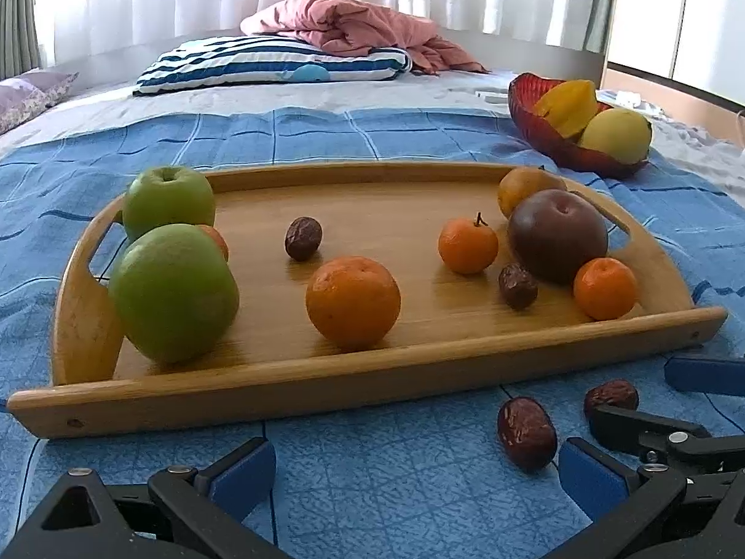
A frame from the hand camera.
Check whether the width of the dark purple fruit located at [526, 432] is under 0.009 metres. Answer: no
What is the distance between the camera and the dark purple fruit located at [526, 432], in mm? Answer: ~168 millimetres
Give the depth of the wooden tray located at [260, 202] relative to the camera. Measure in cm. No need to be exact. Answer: ~33 centimetres
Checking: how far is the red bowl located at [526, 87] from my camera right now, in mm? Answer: ~584 millimetres
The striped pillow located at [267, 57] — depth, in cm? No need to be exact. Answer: ~93 centimetres
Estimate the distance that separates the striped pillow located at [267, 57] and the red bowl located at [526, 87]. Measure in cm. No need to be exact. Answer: ~71 centimetres
